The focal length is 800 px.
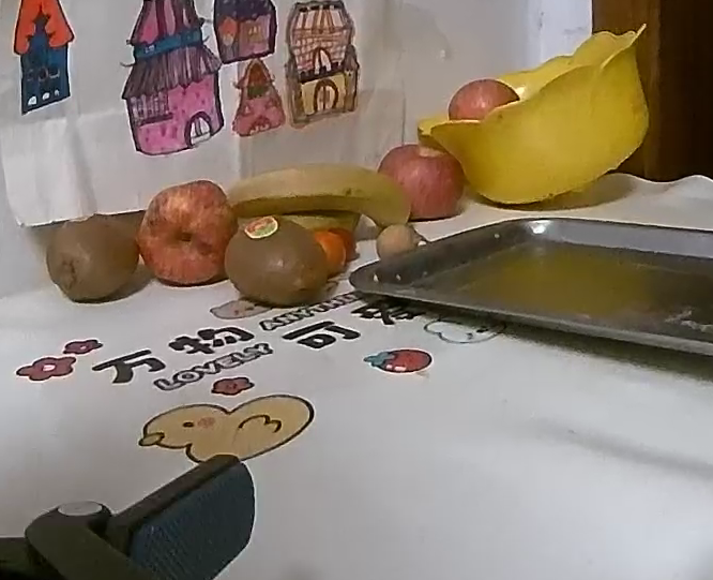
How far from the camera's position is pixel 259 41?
23.91 inches

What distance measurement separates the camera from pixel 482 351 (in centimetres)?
38.7

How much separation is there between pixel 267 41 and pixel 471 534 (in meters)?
0.471

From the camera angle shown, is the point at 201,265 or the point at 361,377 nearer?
the point at 361,377

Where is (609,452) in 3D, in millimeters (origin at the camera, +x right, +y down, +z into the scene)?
(91, 60, 278)

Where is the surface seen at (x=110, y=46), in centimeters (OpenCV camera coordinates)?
(-17.8, -16.7, 53.1)

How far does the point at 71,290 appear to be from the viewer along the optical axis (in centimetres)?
48.8

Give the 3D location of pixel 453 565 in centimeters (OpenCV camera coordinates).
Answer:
(2.7, 8.2, 22.7)

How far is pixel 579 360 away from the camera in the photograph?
1.194 feet

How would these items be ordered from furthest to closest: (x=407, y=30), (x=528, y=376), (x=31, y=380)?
(x=407, y=30)
(x=31, y=380)
(x=528, y=376)

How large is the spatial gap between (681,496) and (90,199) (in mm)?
427

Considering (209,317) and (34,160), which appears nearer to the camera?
(209,317)

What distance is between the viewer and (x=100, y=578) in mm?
78

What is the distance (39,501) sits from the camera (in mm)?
275

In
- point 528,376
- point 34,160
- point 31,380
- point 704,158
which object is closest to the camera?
point 528,376

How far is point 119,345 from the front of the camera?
1.389 ft

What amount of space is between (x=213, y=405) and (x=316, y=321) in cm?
11.2

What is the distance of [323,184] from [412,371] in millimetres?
220

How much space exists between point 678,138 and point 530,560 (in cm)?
71.5

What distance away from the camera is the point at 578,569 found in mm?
216

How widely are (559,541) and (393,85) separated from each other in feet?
1.820

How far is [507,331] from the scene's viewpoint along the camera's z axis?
1.331 ft

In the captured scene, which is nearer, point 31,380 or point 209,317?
point 31,380
